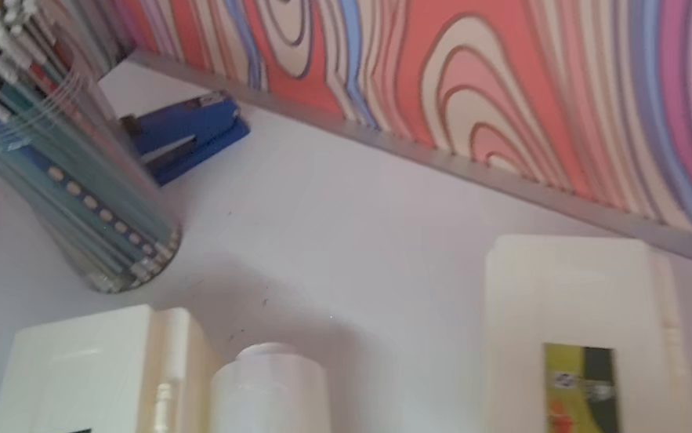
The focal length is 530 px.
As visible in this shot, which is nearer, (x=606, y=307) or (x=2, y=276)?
(x=606, y=307)

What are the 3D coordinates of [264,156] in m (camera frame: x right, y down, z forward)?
(-0.070, -0.047, 0.478)

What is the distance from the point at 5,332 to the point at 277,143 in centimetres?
25.0

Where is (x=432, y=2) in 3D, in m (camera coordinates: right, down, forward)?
(0.062, -0.138, 0.382)

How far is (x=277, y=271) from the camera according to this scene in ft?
1.301

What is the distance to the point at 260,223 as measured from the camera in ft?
1.405

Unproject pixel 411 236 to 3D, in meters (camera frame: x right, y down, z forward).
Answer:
(0.050, 0.015, 0.399)

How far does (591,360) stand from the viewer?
0.743 ft

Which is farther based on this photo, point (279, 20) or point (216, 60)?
point (216, 60)

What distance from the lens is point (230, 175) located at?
1.537 ft

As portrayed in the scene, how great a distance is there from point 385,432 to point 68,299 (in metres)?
0.259

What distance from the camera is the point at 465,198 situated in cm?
41.7

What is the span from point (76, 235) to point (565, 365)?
325 millimetres

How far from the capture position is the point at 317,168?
18.09 inches

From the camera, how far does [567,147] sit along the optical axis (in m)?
0.385

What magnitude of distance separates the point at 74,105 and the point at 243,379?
186 mm

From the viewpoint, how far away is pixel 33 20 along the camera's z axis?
1.019ft

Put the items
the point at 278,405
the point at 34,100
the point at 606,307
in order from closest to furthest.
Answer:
the point at 606,307, the point at 278,405, the point at 34,100

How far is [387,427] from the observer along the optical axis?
0.306 metres

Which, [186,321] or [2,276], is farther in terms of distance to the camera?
[2,276]

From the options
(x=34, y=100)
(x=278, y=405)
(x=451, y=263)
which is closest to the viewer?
(x=278, y=405)

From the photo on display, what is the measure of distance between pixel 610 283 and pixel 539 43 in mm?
172

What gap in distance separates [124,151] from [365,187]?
0.178 meters
